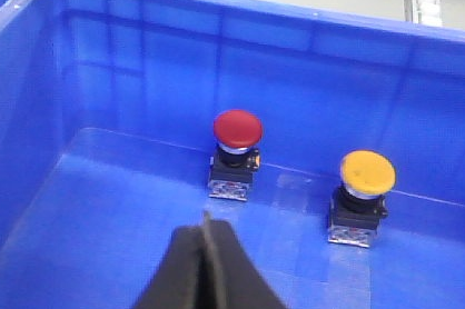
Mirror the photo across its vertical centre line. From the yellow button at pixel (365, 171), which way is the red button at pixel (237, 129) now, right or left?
right
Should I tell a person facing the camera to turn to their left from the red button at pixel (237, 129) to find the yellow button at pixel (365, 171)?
yes
